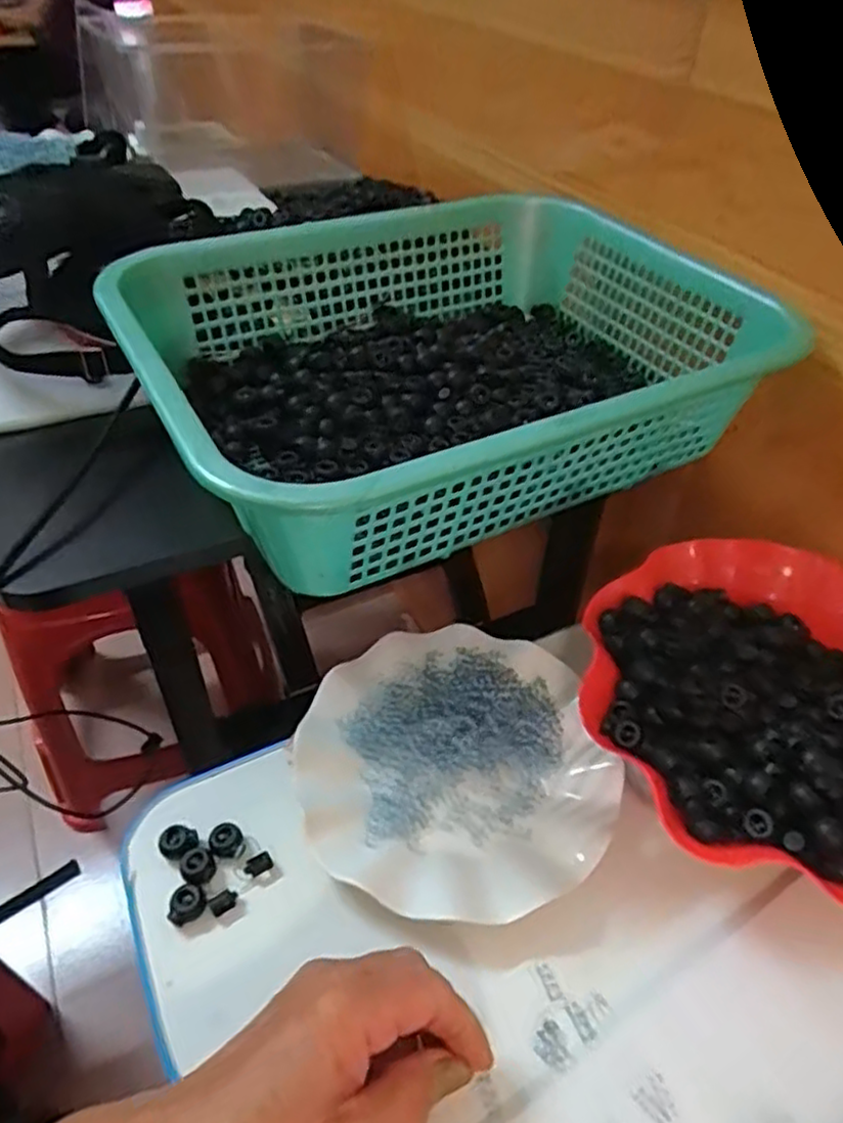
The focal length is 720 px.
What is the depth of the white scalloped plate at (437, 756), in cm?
41.8
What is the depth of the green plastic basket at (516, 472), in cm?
47.8
